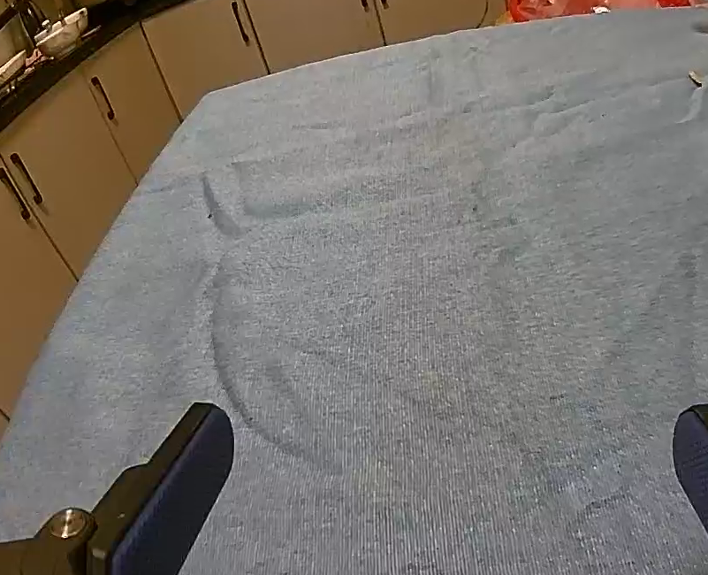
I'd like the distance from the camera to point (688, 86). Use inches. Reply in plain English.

The camera sees point (688, 86) at a depth of 14.1in.

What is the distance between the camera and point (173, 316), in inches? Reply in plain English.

Point (173, 316) appears at a camera distance of 12.7in.

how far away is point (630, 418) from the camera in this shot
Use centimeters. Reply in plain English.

The distance from the camera to point (630, 418) is 18.9cm.

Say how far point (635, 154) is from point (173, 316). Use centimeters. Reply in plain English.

distance from point (635, 154) to point (173, 316) is roughly 31.1cm

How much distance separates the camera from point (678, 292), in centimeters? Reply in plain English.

The estimated depth of point (678, 292) from the camera is 22.4cm.

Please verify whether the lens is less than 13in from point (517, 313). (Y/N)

Y.

